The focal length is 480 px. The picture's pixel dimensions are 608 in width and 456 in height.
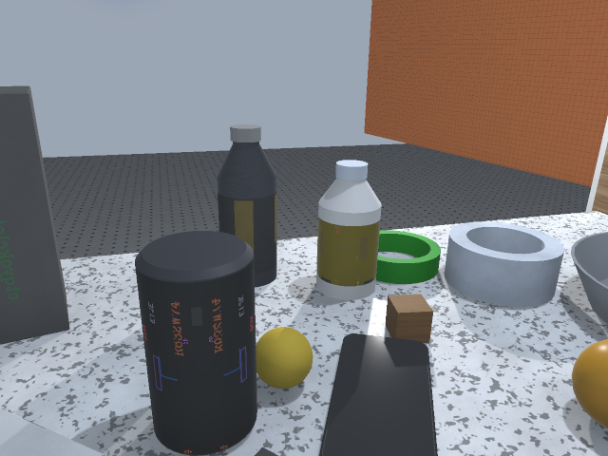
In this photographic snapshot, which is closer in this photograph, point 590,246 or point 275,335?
point 275,335

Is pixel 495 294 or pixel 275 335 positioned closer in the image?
pixel 275 335

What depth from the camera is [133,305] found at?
45.5 cm

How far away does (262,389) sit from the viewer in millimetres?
346

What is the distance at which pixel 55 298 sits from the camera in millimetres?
399

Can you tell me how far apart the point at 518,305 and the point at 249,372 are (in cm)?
29.8

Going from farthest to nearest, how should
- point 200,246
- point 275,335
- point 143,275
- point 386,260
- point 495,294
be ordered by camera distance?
point 386,260
point 495,294
point 275,335
point 200,246
point 143,275

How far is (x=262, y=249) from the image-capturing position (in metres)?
0.483

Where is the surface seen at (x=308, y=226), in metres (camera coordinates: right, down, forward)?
(0.024, -0.008, 2.664)

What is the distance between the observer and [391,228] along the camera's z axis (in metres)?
2.658

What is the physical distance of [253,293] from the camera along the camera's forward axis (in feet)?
0.913

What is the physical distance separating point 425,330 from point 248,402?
173mm

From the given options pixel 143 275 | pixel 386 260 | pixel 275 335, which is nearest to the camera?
pixel 143 275

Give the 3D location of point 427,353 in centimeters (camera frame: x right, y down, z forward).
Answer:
(9.7, 9.8, 37.7)

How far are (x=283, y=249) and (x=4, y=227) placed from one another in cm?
30.3

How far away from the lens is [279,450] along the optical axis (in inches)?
11.52

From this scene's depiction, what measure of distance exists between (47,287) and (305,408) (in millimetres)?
233

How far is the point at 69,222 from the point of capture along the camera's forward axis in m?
2.659

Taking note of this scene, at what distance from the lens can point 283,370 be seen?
1.065ft

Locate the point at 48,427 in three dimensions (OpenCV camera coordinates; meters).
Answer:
(-0.163, 0.128, 0.307)

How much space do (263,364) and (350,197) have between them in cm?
18.2

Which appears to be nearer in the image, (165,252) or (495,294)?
(165,252)
